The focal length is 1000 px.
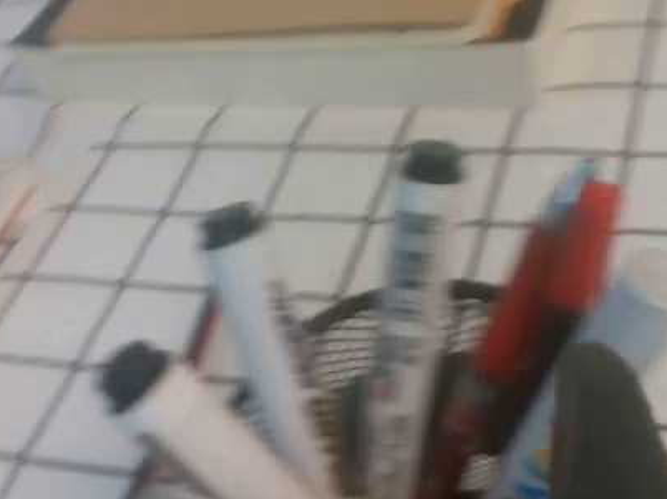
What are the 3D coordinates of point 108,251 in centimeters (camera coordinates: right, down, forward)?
(-9.5, 0.1, 43.1)

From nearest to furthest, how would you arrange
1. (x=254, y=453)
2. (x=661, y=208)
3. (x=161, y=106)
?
(x=254, y=453), (x=661, y=208), (x=161, y=106)

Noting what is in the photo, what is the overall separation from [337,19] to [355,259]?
109mm

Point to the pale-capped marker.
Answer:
(647,292)

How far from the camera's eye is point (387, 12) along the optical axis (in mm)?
419

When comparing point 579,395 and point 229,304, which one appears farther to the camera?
point 229,304

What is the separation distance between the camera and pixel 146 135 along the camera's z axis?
0.481 metres

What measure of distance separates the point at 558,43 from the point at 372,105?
0.086 metres

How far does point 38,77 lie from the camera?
0.505 metres

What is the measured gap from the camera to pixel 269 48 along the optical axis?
1.435 feet

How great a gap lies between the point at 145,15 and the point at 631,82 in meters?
0.224

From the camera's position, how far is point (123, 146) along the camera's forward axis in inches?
18.88

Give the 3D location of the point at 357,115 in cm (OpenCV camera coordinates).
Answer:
(1.1, -6.1, 44.8)

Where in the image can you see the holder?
(349, 343)

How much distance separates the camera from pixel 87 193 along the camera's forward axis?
463mm

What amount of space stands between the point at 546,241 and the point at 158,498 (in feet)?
0.291

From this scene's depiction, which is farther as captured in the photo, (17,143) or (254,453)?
(17,143)

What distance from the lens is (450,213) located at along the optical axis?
21.3 centimetres

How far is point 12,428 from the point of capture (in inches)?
14.89
